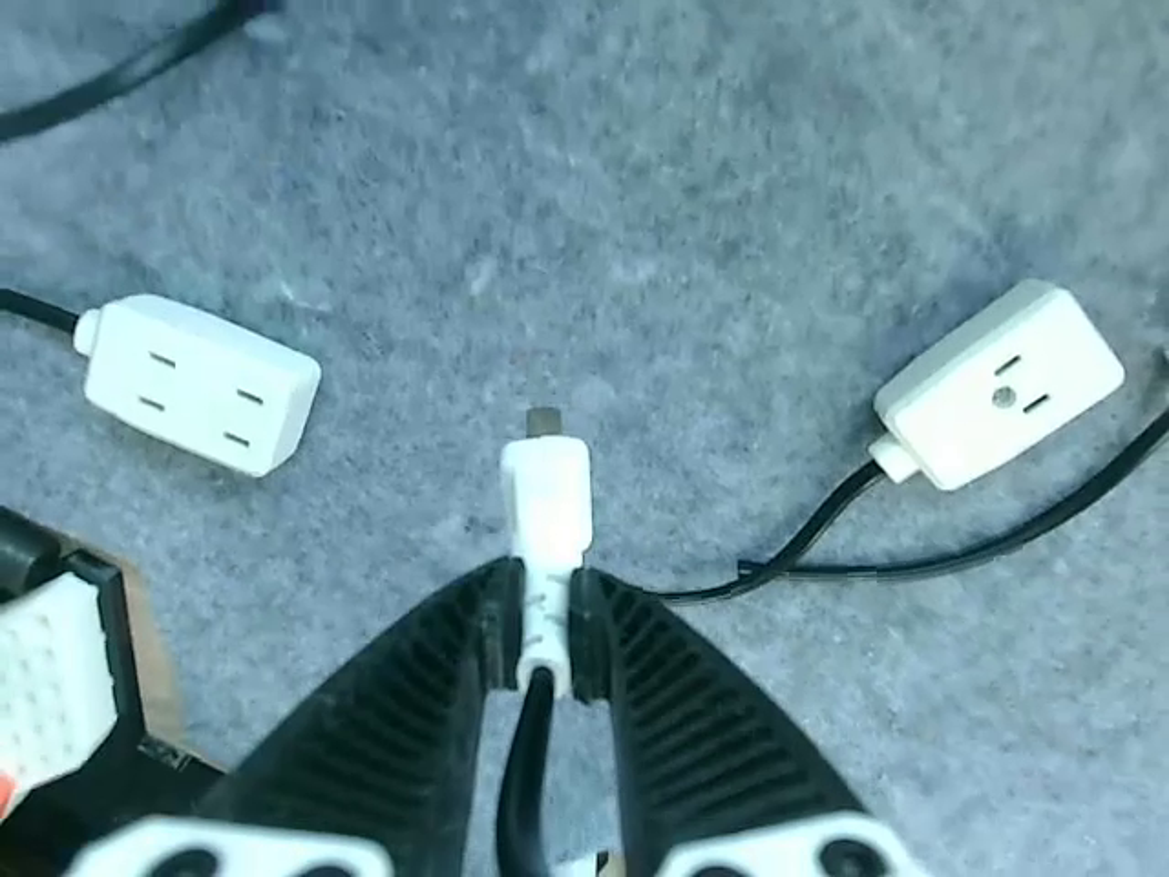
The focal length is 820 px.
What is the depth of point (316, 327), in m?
0.214
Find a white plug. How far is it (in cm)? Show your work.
Pixel: (1025, 366)
Edge pixels: (945, 339), (1026, 449)
Apparent size = √((1026 - 945)² + (449 - 339)²) = 137 px
True size ≈ 3.3 cm
Distance from the camera = focal length × true size / apparent size = 820 × 3.3 / 137 = 19.8 cm
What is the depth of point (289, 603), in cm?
24.1
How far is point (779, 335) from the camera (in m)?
0.211
